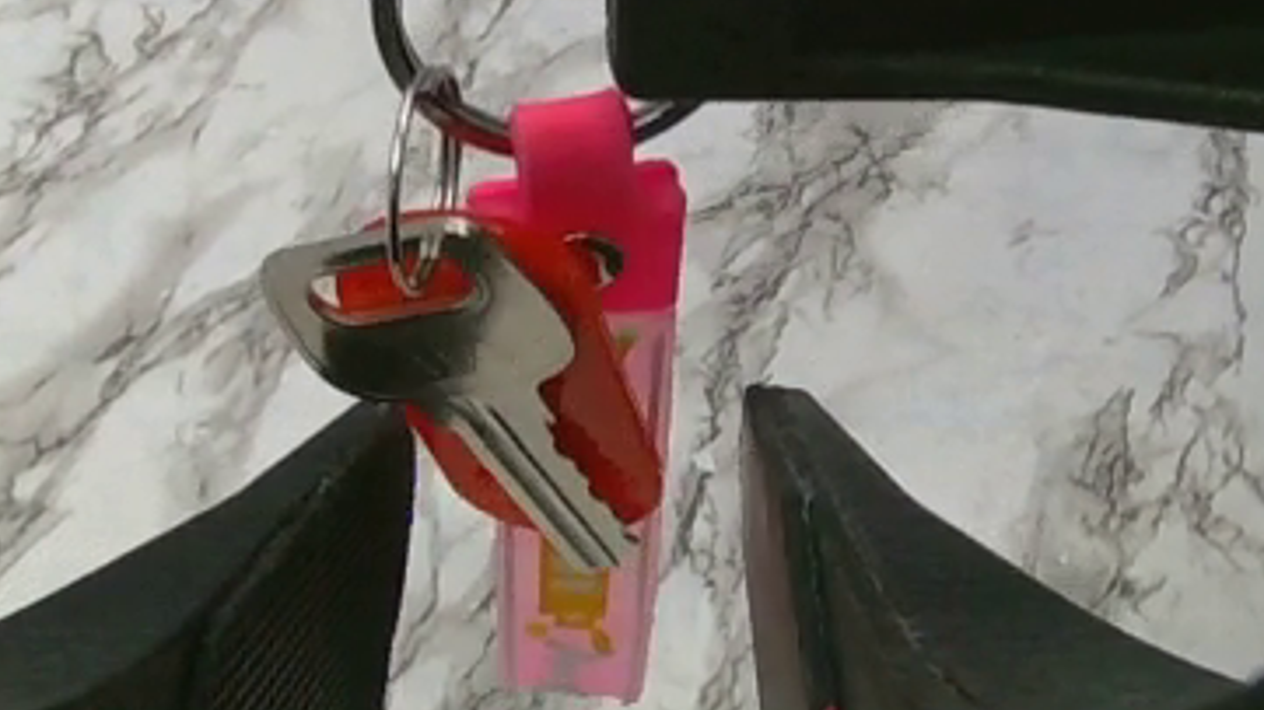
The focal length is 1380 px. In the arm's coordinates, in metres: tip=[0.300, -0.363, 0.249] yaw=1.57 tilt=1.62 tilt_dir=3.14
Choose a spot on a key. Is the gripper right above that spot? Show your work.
Key: pixel (484, 365)
Where the gripper would land: (576, 419)
Error right in the picture ≈ -0.004 m
Error up in the picture ≈ -0.016 m (measured parallel to the ground, though from here the point appears above the landing spot)
Picture right, in the arm's axes = (cos(yaw), sin(yaw)) = (cos(1.57), sin(1.57)) = (0.001, 1.000)
Picture up, in the arm's axes = (-sin(yaw), cos(yaw)) = (-1.000, 0.001)
Move = error right * picture right + error up * picture up = -0.004 * (0.001, 1.000) + (-0.016) * (-1.000, 0.001) = (0.016, -0.004) m
New position = tip + move = (0.300, -0.363) + (0.016, -0.004) = (0.316, -0.367) m
Length of the move = sqrt(0.016^2 + (-0.004)^2) = 0.016 m
Lined up (within 0.02 m)? 0.016 < 0.02, so yes
